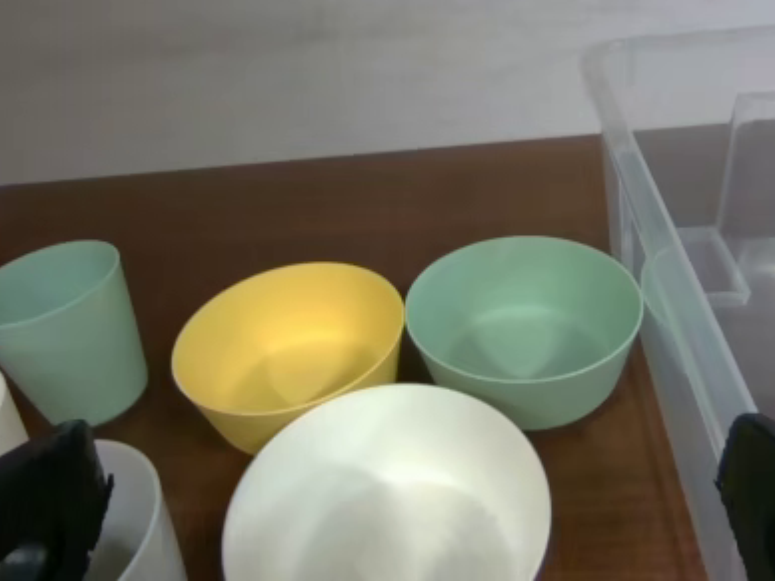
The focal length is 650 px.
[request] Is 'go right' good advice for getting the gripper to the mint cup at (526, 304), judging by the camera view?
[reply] Yes
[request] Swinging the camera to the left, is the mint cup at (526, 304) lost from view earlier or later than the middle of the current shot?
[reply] Earlier
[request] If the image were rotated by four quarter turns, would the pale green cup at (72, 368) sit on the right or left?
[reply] Left
